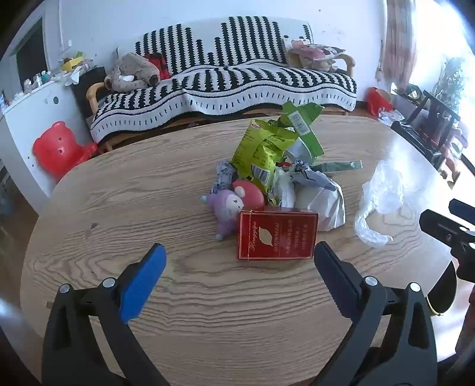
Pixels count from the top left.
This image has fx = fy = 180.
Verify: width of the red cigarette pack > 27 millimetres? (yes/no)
yes
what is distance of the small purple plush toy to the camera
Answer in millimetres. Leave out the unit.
220
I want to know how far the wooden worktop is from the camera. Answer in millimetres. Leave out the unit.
167
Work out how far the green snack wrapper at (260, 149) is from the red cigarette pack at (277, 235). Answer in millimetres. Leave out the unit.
101
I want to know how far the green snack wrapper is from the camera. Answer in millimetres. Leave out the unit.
211
